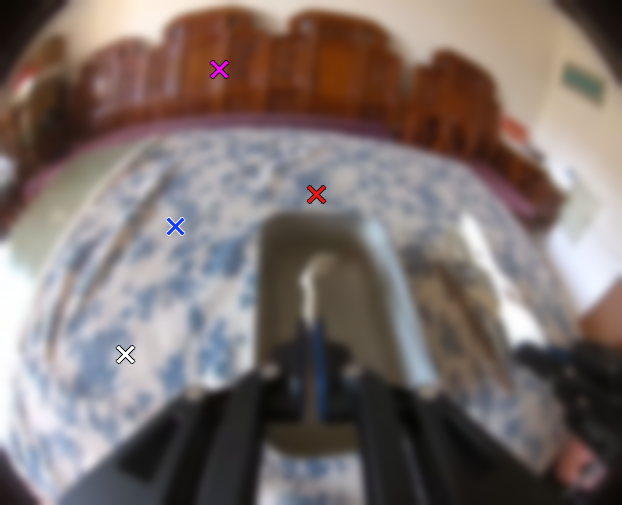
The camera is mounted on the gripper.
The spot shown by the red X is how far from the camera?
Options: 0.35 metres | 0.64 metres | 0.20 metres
0.35 metres
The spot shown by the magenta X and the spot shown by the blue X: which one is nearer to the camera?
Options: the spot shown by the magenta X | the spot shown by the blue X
the spot shown by the blue X
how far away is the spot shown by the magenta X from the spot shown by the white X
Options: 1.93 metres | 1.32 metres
1.32 metres
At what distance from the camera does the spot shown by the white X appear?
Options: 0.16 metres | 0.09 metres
0.16 metres
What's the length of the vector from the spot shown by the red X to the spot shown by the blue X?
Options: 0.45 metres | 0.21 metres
0.21 metres
